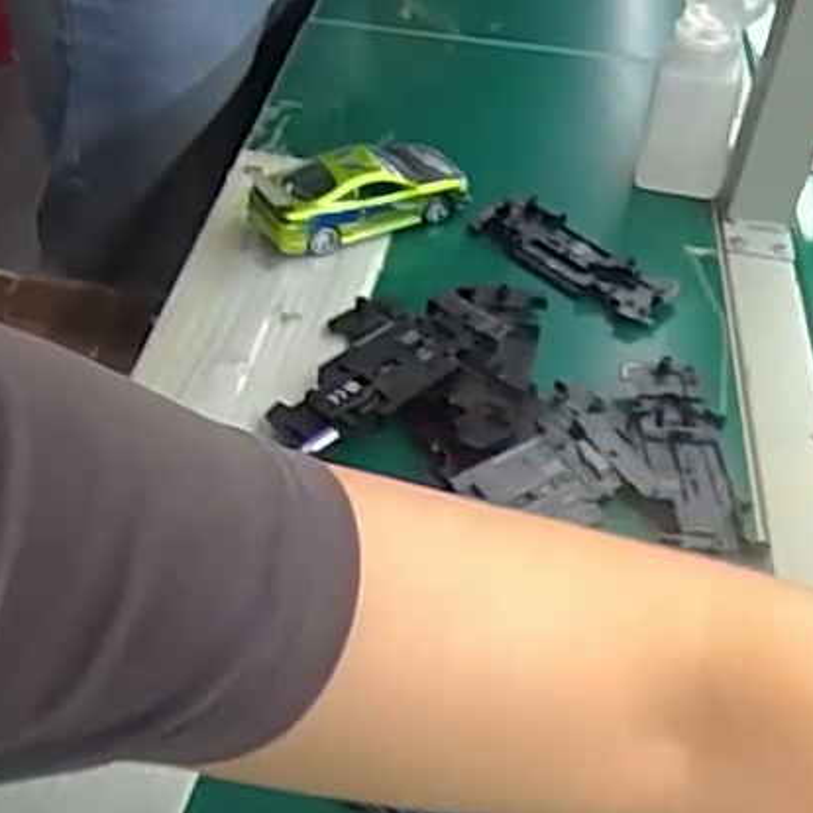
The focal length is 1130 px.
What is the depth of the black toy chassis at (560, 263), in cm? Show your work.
Edges: (490, 207), (664, 318)
Real size ≈ 11.8 cm
Size in pixels = √((664 − 490)² + (318 − 207)²) = 206 px
Depth = focal length × real size ÷ size in pixels = 1130 × 11.8 ÷ 206 = 64.7 cm
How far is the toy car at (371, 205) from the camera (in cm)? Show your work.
Edges: (252, 225), (461, 169)
Real size ≈ 12.6 cm
Size in pixels = √((461 − 252)² + (225 − 169)²) = 216 px
Depth = focal length × real size ÷ size in pixels = 1130 × 12.6 ÷ 216 = 65.9 cm
